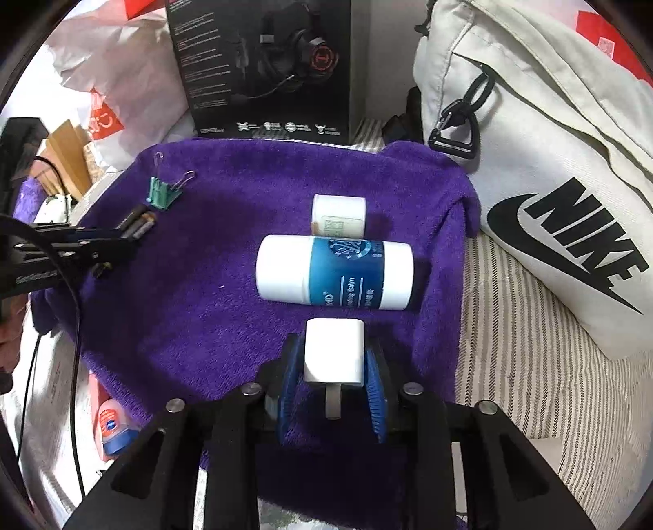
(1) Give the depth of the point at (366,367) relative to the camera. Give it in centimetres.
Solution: 10 cm.
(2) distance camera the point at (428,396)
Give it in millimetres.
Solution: 71 mm.
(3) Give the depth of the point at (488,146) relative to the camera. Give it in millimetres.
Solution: 115 mm.
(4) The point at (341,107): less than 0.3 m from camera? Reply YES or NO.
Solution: YES.
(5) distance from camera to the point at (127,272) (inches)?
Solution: 6 in.
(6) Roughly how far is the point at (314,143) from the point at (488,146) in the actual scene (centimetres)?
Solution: 19 cm.
